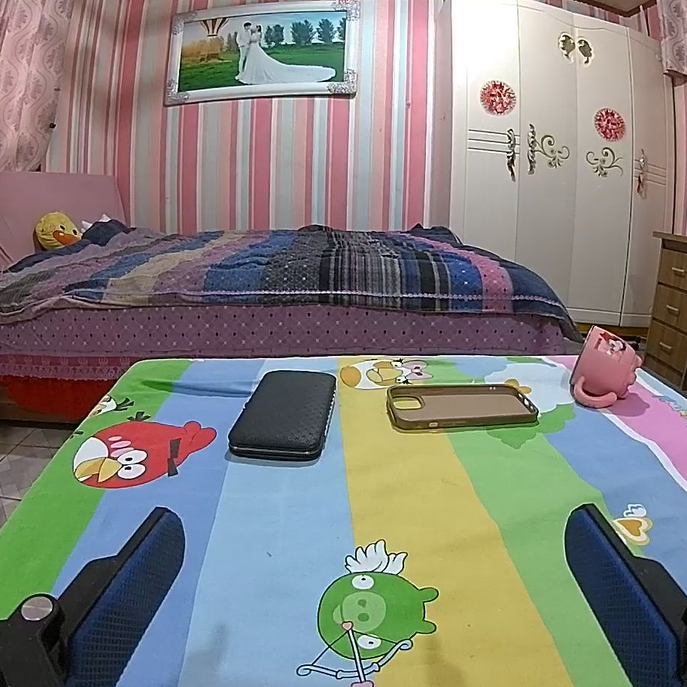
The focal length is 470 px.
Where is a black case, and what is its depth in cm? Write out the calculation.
Position in the image: (286, 417)
Edge pixels: (242, 410), (328, 419)
Size in pixels = sqrt((328 - 242)^2 + (419 - 410)^2) = 86 px
Real size: about 8.2 cm
Distance from the camera = focal length * real size / size in pixels = 470 * 8.2 / 86 = 44.8 cm
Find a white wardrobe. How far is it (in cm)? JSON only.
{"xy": [553, 104], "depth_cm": 226.8}
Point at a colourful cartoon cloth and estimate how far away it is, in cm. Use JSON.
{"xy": [373, 665], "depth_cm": 19.8}
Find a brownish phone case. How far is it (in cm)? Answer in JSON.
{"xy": [448, 407], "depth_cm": 46.9}
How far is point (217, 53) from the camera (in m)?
2.525
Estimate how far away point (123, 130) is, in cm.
265.6
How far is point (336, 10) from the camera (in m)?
2.474
